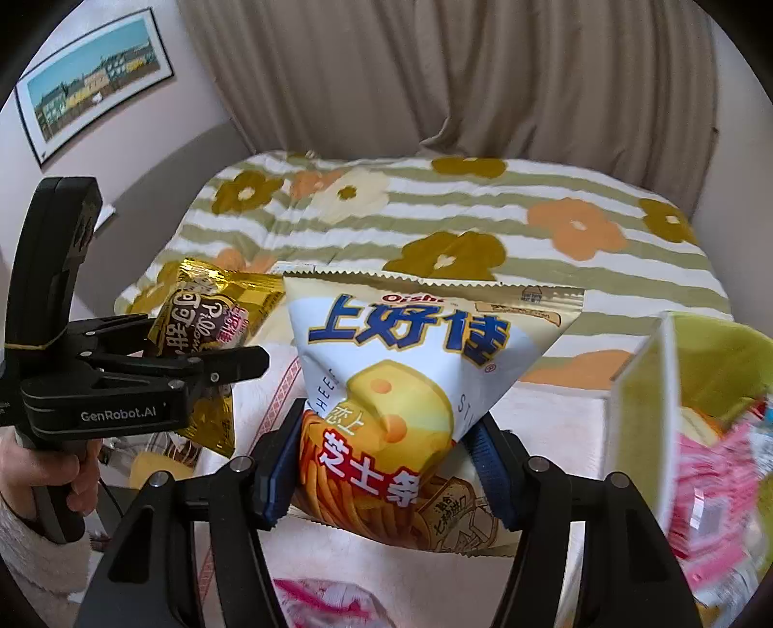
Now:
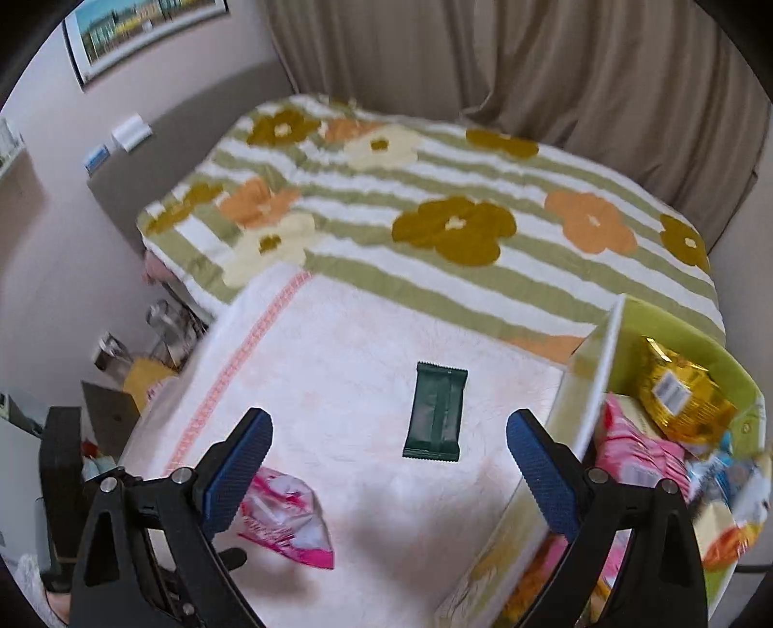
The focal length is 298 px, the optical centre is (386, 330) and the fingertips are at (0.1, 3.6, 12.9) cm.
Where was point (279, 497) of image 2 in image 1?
[337, 610]
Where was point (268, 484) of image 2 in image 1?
[321, 598]
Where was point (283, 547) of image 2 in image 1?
out of view
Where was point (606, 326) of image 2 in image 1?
[658, 352]
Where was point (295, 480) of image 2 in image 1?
[349, 586]
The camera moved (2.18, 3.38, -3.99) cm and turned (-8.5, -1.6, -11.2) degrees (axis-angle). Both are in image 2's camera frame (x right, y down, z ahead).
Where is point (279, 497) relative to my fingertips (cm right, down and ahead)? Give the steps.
Same point in image 1: (337, 610)
Lens distortion: too large to triangulate
Depth ≈ 22.0 cm
Right of the camera ≈ -9.4 cm
Down from the camera ≈ 14.7 cm
From the fingertips = (right, down, depth) − fingertips = (-9.4, 14.7, 22.0) − (0.1, 3.6, 12.9) = (-9.5, 11.1, 9.1) cm
Would the fingertips close on that exact spot? no
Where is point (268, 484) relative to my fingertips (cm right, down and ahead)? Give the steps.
Same point in image 1: (321, 598)
Lens distortion: too large to triangulate
Depth ≈ 23.1 cm
Right of the camera ≈ -10.8 cm
Down from the camera ≈ 14.1 cm
From the fingertips = (right, down, depth) − fingertips = (-10.8, 14.1, 23.1) − (0.1, 3.6, 12.9) = (-10.9, 10.5, 10.2) cm
Would the fingertips close on that exact spot? no
